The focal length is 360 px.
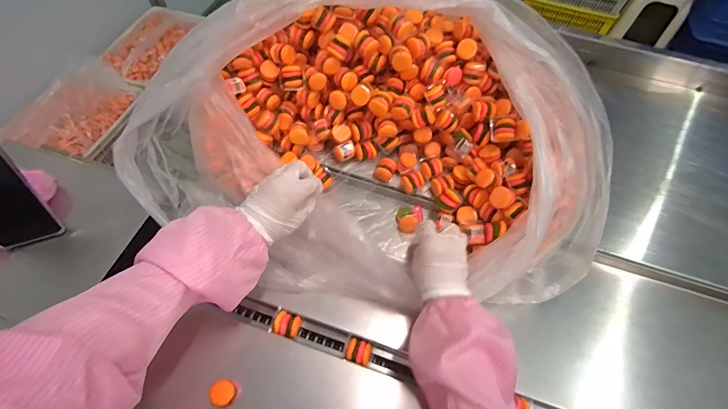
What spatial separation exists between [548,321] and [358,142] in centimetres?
92.7

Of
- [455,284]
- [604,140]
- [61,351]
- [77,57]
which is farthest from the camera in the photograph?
[77,57]

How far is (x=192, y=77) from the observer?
1.474 feet

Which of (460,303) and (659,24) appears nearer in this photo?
(460,303)

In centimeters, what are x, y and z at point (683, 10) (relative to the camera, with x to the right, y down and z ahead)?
(147.6, -89.6, 168.3)

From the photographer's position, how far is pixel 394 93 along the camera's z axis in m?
0.565

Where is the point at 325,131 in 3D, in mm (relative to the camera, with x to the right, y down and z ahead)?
(-63, -118, 588)

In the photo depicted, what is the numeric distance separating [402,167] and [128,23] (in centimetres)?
167.0

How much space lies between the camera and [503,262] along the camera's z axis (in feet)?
1.517

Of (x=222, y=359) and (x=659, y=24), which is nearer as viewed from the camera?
(x=222, y=359)

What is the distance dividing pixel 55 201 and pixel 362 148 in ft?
1.534

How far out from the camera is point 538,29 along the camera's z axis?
513 millimetres

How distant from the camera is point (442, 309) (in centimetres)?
40.4

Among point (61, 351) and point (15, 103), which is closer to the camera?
point (61, 351)

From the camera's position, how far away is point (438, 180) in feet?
1.868

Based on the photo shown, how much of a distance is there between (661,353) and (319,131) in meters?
0.901

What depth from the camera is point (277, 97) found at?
1.912 ft

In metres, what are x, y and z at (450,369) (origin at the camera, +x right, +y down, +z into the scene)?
(0.088, 0.168, 0.371)

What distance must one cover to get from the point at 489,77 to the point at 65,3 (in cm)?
145.3

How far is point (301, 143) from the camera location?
22.64 inches

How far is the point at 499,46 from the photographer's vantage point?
52.4 cm

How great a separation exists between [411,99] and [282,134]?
21.6 cm

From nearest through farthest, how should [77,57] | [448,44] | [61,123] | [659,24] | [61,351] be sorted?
[61,351], [448,44], [61,123], [77,57], [659,24]
